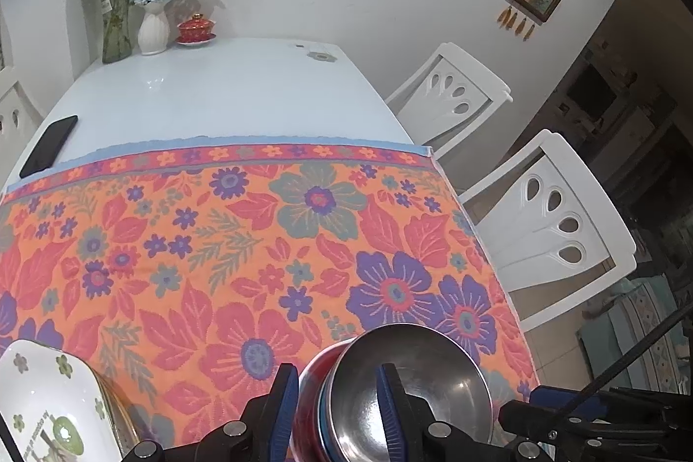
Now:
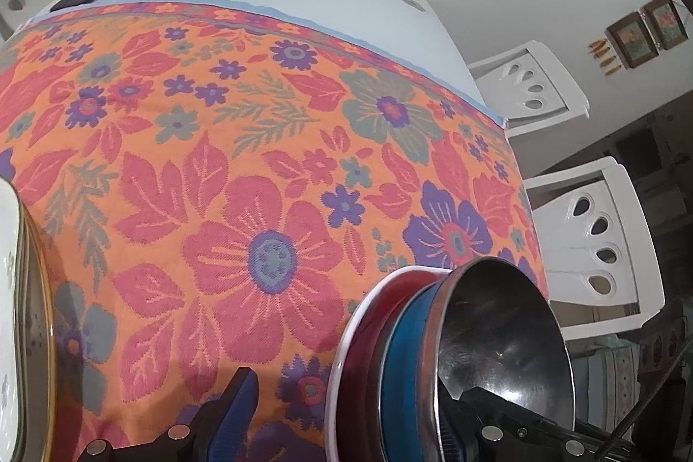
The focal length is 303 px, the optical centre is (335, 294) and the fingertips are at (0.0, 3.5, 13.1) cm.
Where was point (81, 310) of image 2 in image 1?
[148, 419]
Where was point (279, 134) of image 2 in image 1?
[237, 263]
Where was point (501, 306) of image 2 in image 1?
[405, 349]
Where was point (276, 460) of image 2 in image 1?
out of view
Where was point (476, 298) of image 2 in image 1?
[385, 350]
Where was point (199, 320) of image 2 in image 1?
[222, 408]
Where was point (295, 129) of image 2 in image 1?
[247, 255]
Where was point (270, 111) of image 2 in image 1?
[225, 246]
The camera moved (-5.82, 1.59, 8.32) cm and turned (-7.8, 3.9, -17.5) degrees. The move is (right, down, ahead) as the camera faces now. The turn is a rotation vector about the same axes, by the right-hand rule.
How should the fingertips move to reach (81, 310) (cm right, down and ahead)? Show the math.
Match in image 1: (148, 419)
Lens distortion: too large to triangulate
Depth by eye ≈ 12.0 cm
Right of the camera ≈ -13.6 cm
Down from the camera ≈ 0.8 cm
From the fingertips = (right, down, depth) - fingertips = (-13.6, 0.8, 12.0) - (0.0, 3.5, 13.1) = (-13.6, -2.7, -1.1) cm
Would the fingertips close on that exact spot? no
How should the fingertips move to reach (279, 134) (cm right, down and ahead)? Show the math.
Match in image 1: (237, 263)
Lens distortion: too large to triangulate
Depth by eye ≈ 19.6 cm
Right of the camera ≈ -4.1 cm
Down from the camera ≈ -11.7 cm
From the fingertips = (right, down, depth) - fingertips = (-4.1, -11.7, 19.6) - (0.0, 3.5, 13.1) = (-4.1, -15.2, 6.5) cm
Would the fingertips close on that exact spot? no
